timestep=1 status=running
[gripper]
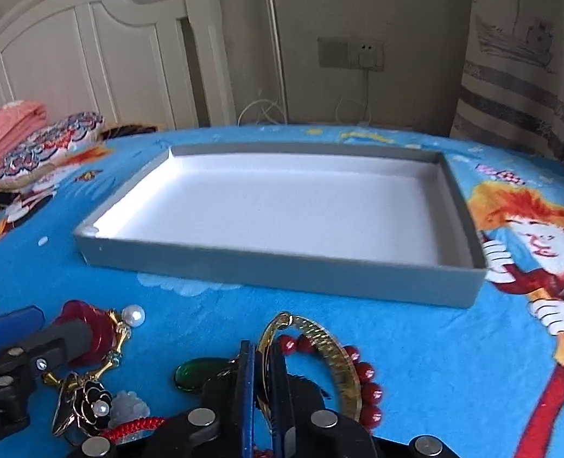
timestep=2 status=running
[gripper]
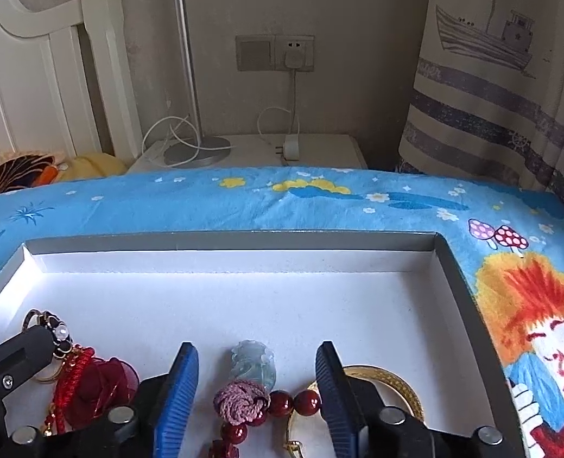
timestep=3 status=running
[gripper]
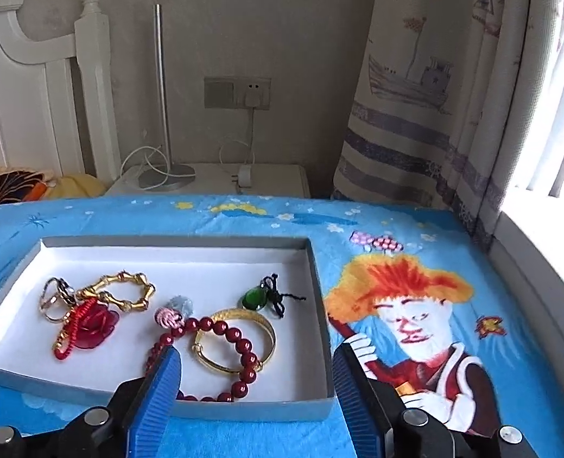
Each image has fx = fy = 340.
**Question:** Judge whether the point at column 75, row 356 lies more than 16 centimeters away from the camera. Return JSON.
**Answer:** {"estimate": true}

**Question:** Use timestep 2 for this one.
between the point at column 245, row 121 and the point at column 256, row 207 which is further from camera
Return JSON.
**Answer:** {"estimate": "point at column 245, row 121"}

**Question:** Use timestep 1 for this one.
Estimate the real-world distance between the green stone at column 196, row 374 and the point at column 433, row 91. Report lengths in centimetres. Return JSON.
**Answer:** {"estimate_cm": 93.1}

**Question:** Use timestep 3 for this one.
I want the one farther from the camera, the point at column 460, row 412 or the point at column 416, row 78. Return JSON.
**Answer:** {"estimate": "point at column 416, row 78"}

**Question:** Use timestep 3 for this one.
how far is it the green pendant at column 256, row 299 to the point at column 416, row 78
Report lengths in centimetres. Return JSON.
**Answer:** {"estimate_cm": 49.5}

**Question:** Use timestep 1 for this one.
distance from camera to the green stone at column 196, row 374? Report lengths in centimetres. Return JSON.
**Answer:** {"estimate_cm": 15.9}

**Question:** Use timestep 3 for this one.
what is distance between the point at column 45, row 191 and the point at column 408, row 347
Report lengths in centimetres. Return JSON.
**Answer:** {"estimate_cm": 94.5}

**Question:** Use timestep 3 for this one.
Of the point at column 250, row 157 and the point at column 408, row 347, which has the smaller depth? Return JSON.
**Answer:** {"estimate": "point at column 408, row 347"}

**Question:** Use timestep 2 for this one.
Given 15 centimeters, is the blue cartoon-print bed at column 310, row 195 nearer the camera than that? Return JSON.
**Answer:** {"estimate": false}

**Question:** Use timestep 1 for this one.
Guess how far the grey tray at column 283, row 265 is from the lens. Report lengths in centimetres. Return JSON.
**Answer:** {"estimate_cm": 19.6}

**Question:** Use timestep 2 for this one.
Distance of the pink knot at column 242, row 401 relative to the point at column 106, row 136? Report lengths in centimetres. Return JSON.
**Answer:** {"estimate_cm": 86.9}

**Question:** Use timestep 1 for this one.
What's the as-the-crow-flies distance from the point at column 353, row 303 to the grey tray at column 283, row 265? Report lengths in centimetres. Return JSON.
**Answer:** {"estimate_cm": 4.9}

